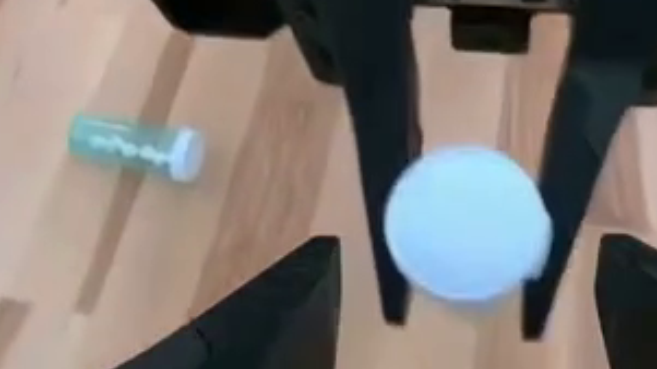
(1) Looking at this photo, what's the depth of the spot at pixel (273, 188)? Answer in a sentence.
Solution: The range from the camera to the spot at pixel (273, 188) is 369mm.
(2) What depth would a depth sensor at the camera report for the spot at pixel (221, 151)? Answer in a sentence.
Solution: The distance between the camera and the spot at pixel (221, 151) comes out to 380mm.
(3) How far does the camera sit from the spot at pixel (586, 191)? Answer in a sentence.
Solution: The z-distance from the camera to the spot at pixel (586, 191) is 138mm.
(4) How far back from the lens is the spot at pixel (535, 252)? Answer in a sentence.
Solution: In this image, the depth of the spot at pixel (535, 252) is roughly 113mm.
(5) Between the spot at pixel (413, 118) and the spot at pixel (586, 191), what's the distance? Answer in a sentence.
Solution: The actual distance between the spot at pixel (413, 118) and the spot at pixel (586, 191) is close to 39mm.
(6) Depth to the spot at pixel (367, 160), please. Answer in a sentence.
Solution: The spot at pixel (367, 160) lies at roughly 147mm from the camera.
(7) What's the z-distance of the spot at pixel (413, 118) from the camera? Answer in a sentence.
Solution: The range from the camera to the spot at pixel (413, 118) is 152mm.
